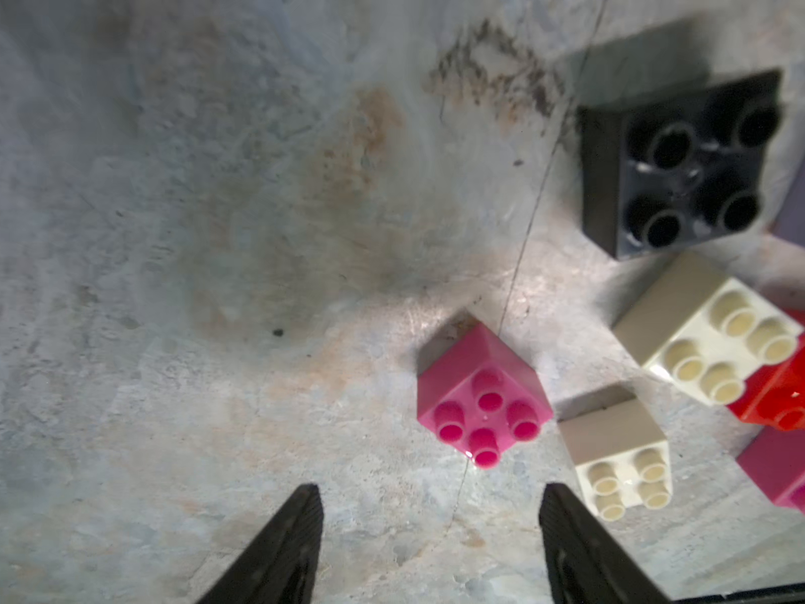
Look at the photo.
The along-axis distance from the fingertips to the deep pink brick seen at [483, 405] works out to 15mm.
Aligning the TCP with the deep pink brick seen at [483, 405] requires a shift to the right.
For the jaws to point directly at the deep pink brick seen at [483, 405], the camera frame direction is up.
